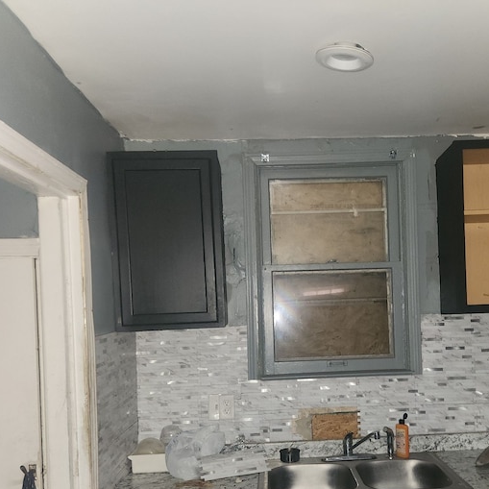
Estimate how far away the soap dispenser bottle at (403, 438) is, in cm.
254.3
